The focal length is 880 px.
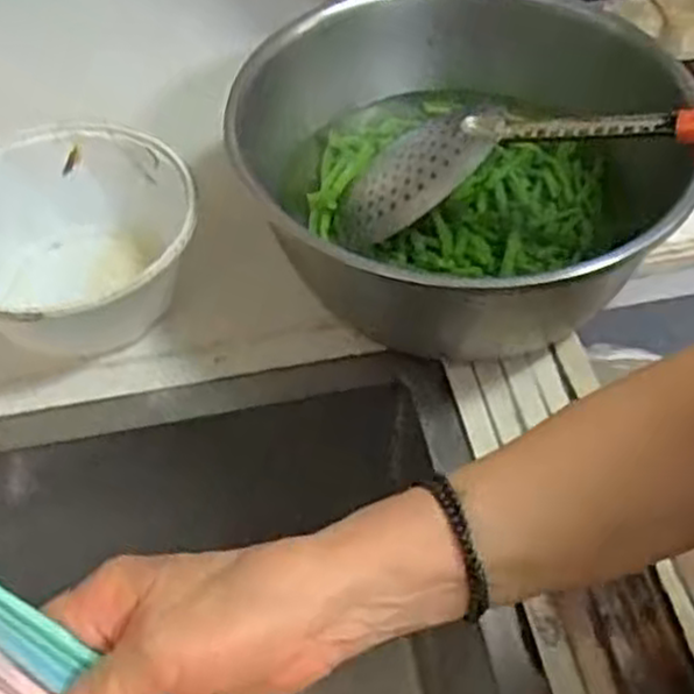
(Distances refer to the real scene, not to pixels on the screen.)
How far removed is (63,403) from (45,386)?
0.65 inches

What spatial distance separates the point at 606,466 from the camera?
0.328 m

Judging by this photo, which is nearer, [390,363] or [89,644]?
[89,644]

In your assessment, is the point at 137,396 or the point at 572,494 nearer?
the point at 572,494

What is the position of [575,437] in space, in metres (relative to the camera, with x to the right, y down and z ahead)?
(0.088, 0.035, 0.335)

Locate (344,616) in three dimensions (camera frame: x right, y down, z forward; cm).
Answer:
(-0.1, 9.5, 31.3)

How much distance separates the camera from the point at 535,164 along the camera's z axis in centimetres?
62.2

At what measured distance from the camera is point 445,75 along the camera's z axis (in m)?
0.657

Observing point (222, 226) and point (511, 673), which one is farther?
point (222, 226)

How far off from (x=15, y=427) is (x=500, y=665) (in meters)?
0.316

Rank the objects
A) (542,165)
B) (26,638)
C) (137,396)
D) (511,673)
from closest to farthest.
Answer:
(26,638)
(511,673)
(137,396)
(542,165)

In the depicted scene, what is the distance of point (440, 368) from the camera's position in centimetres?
56.6

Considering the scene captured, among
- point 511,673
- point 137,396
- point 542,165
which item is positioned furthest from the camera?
point 542,165

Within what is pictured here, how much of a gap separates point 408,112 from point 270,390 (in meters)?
0.246

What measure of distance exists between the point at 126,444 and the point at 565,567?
317 mm

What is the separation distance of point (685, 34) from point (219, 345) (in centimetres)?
46.1

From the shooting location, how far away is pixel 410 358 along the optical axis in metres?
0.568

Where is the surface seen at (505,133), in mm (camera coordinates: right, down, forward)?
(103, -137, 561)

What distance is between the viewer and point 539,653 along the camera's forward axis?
1.488ft

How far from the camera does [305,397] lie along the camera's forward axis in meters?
0.563

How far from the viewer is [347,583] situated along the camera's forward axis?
0.312 metres

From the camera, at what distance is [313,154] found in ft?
2.096

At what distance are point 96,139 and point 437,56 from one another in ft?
0.821
